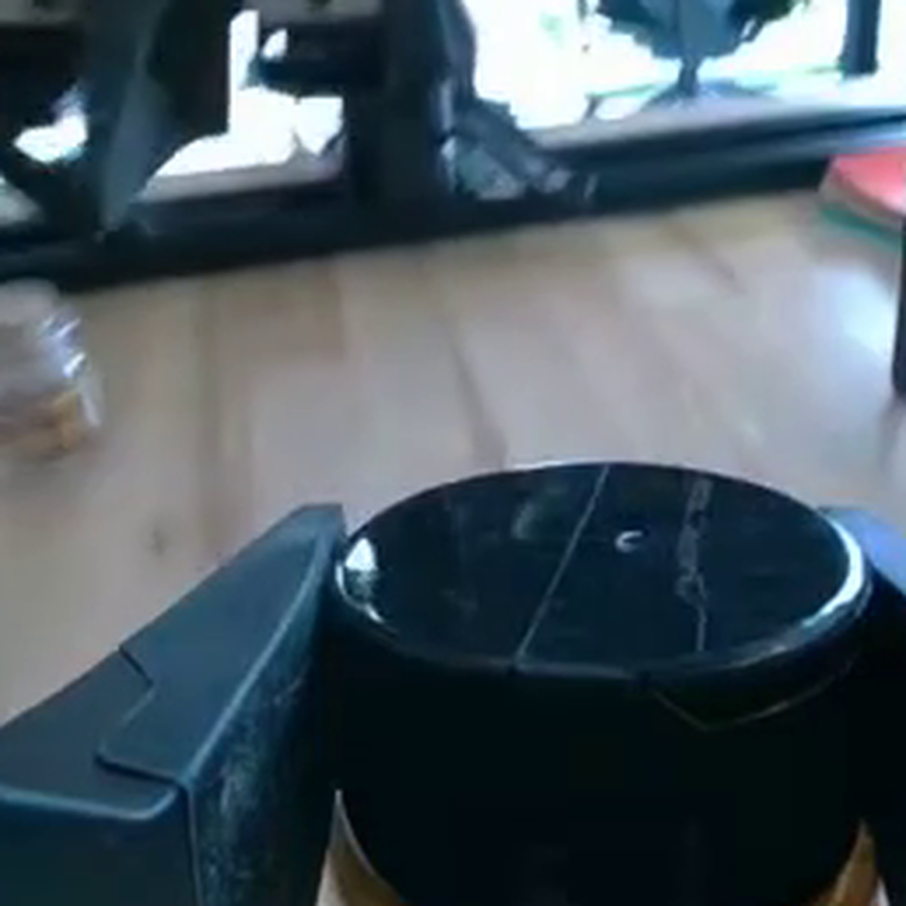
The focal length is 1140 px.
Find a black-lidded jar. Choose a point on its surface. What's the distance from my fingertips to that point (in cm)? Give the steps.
Where the fingertips would meet: pixel (586, 558), depth: about 10.9 cm
Black-lidded jar: pixel (589, 652), depth: about 7.5 cm
Forward = object depth - fingertip depth = 7.5 - 10.9 = -3.4 cm
Right of the fingertips: about -0.3 cm
Down from the fingertips: about 0.0 cm
Total distance = sqrt(forward^2 + right^2 + down^2) = sqrt((-3.4)^2 + (-0.3)^2 + 0.0^2) = 3.4 cm
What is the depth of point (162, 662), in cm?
7.3
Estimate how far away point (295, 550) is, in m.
0.095
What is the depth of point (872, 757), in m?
0.087
